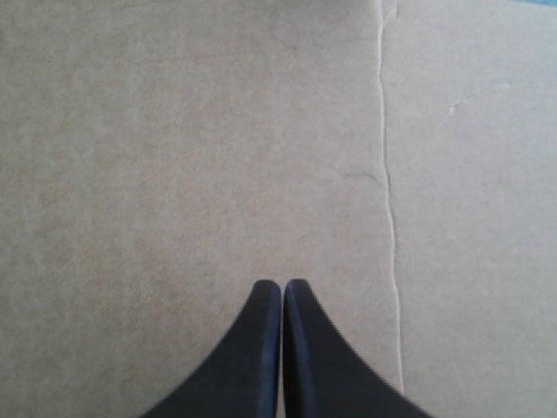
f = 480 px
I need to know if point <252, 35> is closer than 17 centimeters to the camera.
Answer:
No.
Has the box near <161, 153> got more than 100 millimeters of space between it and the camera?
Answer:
Yes.
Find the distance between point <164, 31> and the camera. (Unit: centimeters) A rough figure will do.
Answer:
32 centimeters.
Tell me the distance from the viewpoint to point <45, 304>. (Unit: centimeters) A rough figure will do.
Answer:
23 centimeters.
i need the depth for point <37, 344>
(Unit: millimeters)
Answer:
220 millimeters.
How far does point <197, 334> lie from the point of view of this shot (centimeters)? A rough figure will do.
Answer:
23 centimeters.
